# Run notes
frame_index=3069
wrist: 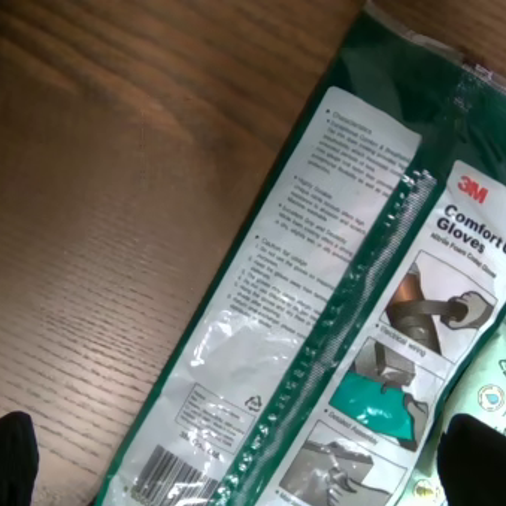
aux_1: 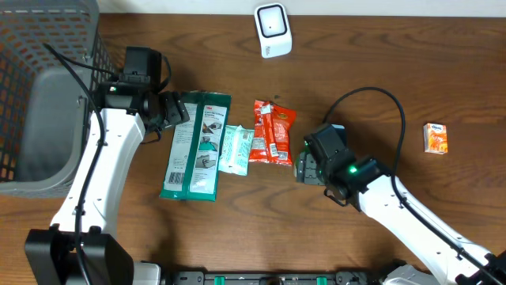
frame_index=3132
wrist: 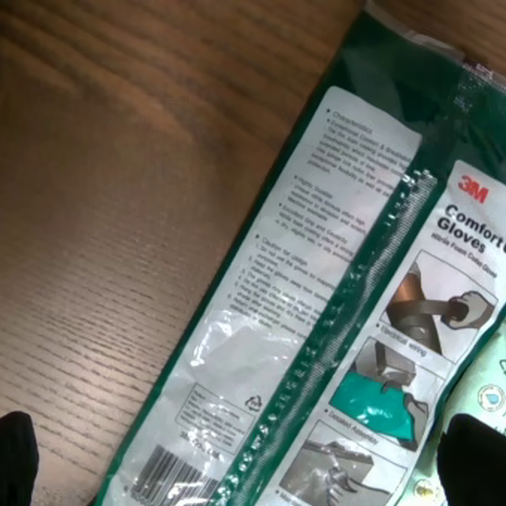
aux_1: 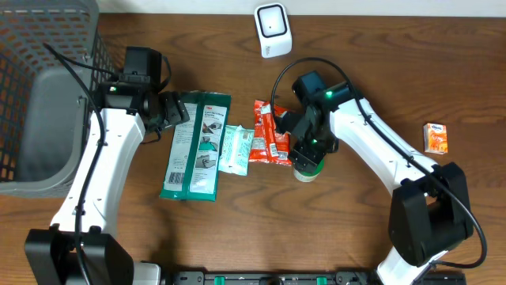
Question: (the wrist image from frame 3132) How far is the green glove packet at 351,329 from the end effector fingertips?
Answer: Approx. 147 mm.

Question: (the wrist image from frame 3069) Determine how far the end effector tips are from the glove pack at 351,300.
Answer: Approx. 148 mm.

